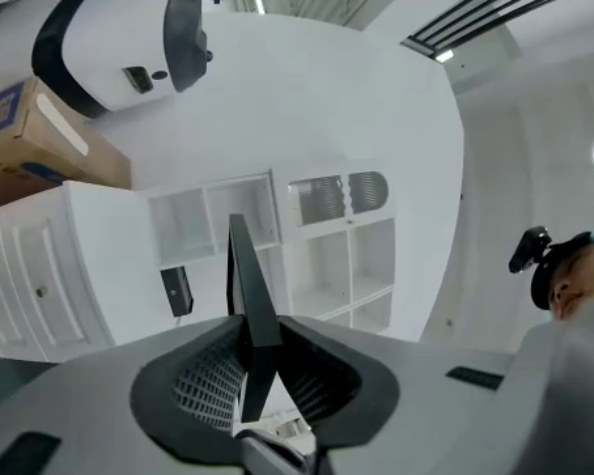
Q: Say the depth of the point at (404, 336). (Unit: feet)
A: Approximately 5.6 ft.
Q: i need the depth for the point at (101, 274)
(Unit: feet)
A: I'd say 1.0 ft.
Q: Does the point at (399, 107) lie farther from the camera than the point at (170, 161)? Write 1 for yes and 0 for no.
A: 1
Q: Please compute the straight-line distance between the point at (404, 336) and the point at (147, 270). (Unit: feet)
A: Looks like 6.8 ft.
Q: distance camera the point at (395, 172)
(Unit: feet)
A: Its depth is about 4.4 ft.
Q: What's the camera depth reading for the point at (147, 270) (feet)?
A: About 1.8 ft from the camera.
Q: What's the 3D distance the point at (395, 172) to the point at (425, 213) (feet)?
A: ~1.7 ft
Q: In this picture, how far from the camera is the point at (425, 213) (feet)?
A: The depth is 5.1 ft.
